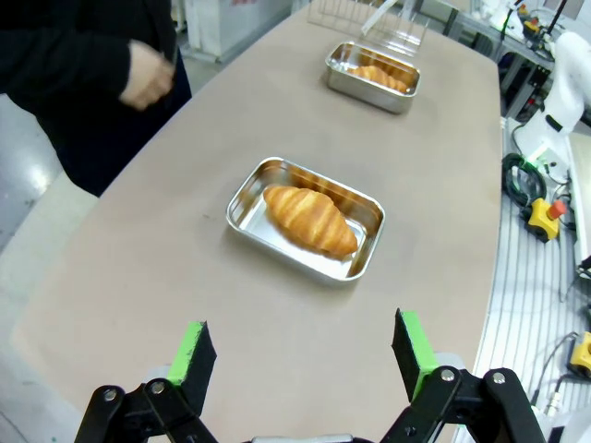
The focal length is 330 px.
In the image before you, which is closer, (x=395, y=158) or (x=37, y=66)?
(x=37, y=66)

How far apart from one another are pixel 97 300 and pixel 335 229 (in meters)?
0.336

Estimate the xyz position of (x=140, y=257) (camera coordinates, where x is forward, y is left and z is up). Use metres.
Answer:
(0.418, 0.221, -0.025)

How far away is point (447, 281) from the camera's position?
46.5 centimetres

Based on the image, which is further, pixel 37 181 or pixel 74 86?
pixel 37 181

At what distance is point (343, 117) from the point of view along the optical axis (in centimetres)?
59.7

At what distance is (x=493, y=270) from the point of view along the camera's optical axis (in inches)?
19.13

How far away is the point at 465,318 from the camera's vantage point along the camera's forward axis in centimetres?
44.0

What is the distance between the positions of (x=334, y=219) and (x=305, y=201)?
0.046 metres

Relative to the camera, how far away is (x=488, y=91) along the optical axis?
0.753m

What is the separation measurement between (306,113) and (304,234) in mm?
271

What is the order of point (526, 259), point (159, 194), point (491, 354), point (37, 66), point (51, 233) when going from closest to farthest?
point (37, 66), point (159, 194), point (491, 354), point (526, 259), point (51, 233)

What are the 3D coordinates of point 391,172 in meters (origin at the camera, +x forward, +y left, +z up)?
(0.549, -0.153, 0.114)

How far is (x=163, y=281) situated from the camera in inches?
16.09

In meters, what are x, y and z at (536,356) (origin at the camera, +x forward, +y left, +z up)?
(0.539, -0.481, -0.243)

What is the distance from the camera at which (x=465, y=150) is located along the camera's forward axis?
61.2 centimetres

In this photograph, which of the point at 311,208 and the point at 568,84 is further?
the point at 568,84

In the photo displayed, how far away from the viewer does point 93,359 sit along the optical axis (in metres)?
0.345

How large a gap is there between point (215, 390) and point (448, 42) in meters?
1.101

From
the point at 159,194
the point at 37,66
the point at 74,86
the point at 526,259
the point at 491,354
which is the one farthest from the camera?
the point at 526,259

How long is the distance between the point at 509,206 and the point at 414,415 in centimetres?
80.8

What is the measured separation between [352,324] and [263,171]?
245mm

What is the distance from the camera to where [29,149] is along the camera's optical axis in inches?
61.16
